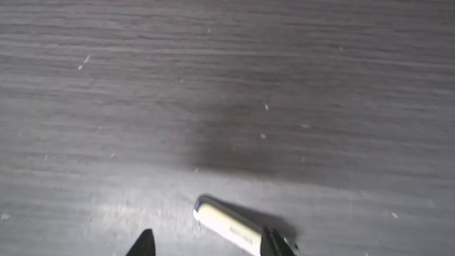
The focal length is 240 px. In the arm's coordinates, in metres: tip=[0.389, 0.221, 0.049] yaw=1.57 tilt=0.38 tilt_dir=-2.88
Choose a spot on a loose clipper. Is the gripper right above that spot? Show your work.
Loose clipper: at (227, 229)
Spot straight below the gripper: (225, 197)
Offset right in the image ≈ 0.001 m
Offset up in the image ≈ -0.015 m
Image right, in the arm's axes = (cos(yaw), sin(yaw)) = (cos(1.57), sin(1.57)) = (0.001, 1.000)
Image up, in the arm's axes = (-sin(yaw), cos(yaw)) = (-1.000, 0.001)
Move = offset right · image right + offset up · image up = 0.001 · (0.001, 1.000) + (-0.015) · (-1.000, 0.001) = (0.015, 0.001) m
Goal = tip + move = (0.389, 0.221) + (0.015, 0.001) = (0.404, 0.222) m
Distance to move = √(0.015² + 0.001²) = 0.015 m
Lined up (within 0.02 m)? 0.015 < 0.02, so yes
